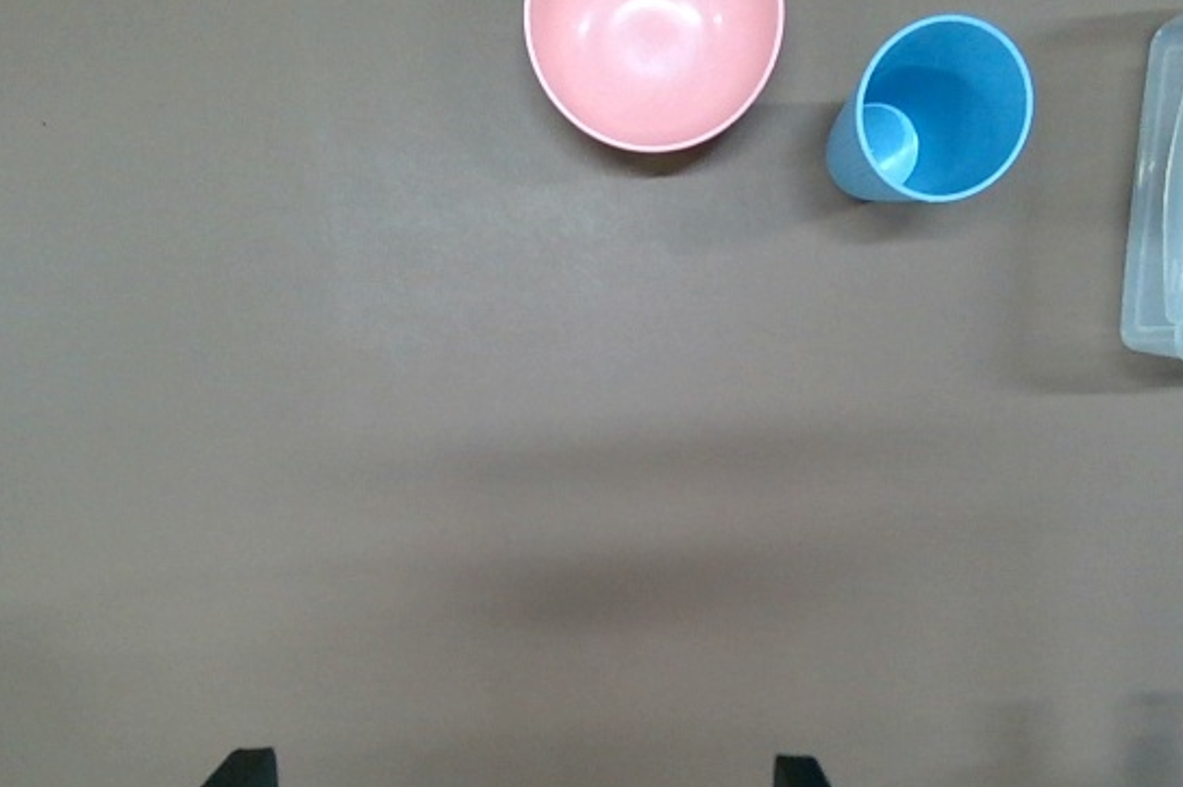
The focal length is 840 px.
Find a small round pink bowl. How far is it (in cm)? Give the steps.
Pixel: (653, 38)
Opposite edges: (527, 46), (779, 46)
Size in the image = 779 − 527 = 252 px
Real size ≈ 13.2 cm
Distance from the camera = focal length × real size / size in the image = 840 × 13.2 / 252 = 44.0 cm
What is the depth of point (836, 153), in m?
0.460
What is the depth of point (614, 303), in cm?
51.0
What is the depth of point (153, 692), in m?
0.557
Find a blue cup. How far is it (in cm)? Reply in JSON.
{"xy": [934, 127], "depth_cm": 46.7}
